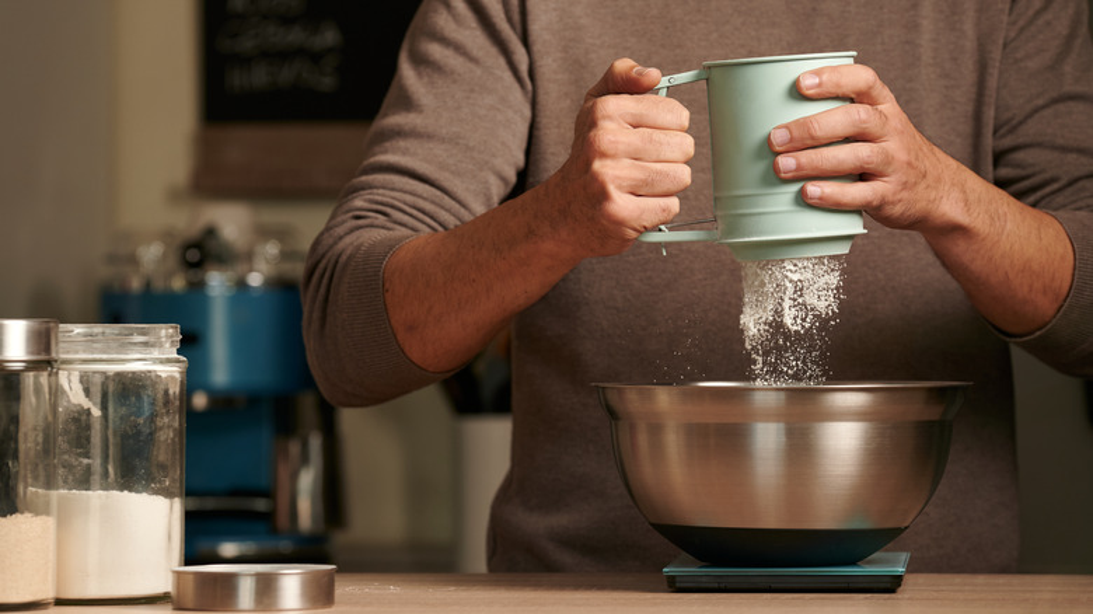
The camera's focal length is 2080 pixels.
**Depth of the digital kitchen scale from the viewer?**
4.5 feet

**From the camera's point of view, is the point at (x=372, y=212) or the stainless steel mixing bowl farther away?**
the point at (x=372, y=212)

**Between the glass jar of flour seen at (x=118, y=461) and the jar metal lid seen at (x=252, y=588), how far is it?**
0.4 feet

**farther from camera: the jar metal lid seen at (x=252, y=588) or the point at (x=575, y=422)?**
the point at (x=575, y=422)

